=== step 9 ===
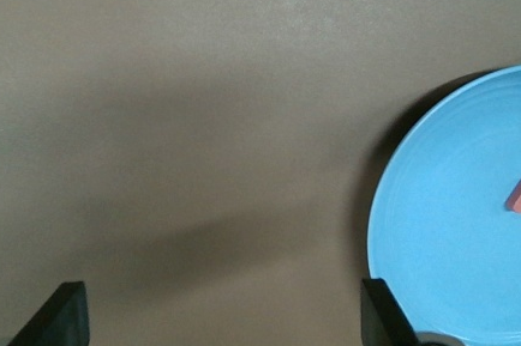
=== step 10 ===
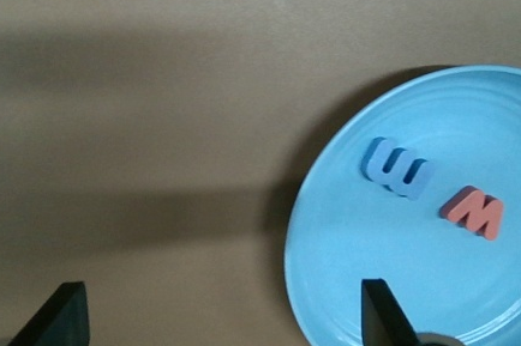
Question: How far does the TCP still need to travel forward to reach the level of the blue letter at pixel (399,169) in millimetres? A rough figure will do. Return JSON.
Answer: {"estimate_mm": 92}

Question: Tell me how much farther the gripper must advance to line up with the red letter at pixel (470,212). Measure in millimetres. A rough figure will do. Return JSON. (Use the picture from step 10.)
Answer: {"estimate_mm": 96}

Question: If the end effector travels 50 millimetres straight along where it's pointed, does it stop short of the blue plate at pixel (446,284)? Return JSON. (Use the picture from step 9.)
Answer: {"estimate": true}

